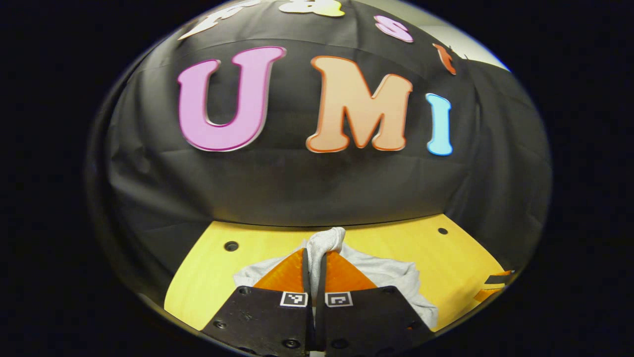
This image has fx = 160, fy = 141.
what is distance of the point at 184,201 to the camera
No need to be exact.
40 cm.
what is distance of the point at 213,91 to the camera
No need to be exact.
28 cm.
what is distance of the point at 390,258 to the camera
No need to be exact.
39 cm.
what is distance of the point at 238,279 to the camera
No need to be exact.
27 cm.
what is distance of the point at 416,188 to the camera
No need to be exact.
48 cm.
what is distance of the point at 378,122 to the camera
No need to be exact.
38 cm.
